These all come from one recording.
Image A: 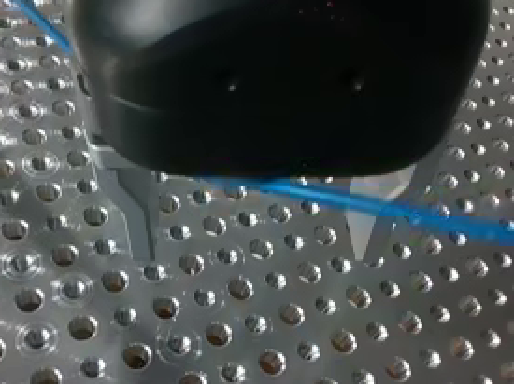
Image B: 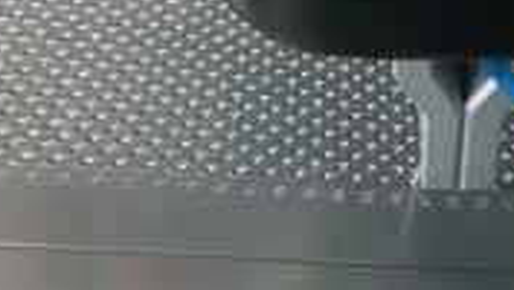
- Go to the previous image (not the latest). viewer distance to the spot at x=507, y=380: 20.8 cm.
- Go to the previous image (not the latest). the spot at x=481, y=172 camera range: 27.4 cm.
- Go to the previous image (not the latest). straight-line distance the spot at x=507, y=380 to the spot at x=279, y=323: 8.5 cm.
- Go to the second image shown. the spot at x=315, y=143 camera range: 63.1 cm.
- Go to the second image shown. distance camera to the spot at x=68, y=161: 61.5 cm.
